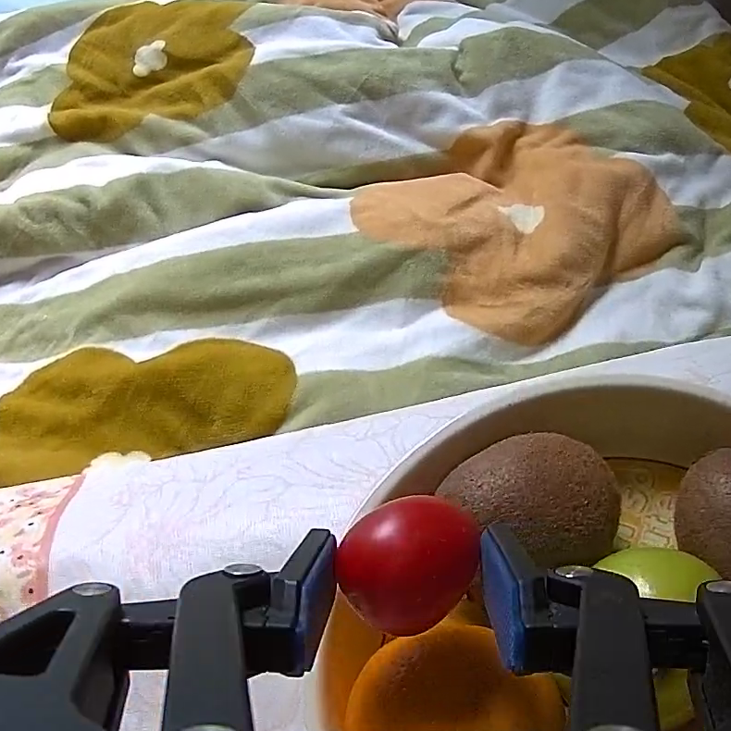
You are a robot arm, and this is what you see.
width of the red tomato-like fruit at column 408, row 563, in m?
Probably around 0.03 m.
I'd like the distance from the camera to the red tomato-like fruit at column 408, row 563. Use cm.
15 cm from the camera.
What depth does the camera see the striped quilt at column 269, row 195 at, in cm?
Its depth is about 61 cm.
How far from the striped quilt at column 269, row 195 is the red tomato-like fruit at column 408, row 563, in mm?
I get 525 mm.
